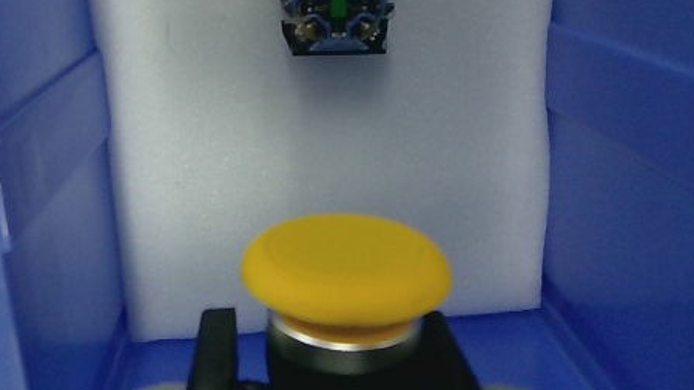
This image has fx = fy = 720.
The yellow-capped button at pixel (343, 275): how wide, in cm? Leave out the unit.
4.2
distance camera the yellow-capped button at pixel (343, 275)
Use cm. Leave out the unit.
13.8
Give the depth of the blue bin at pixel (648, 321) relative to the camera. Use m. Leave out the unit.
0.216
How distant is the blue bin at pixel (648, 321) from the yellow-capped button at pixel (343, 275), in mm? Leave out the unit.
131
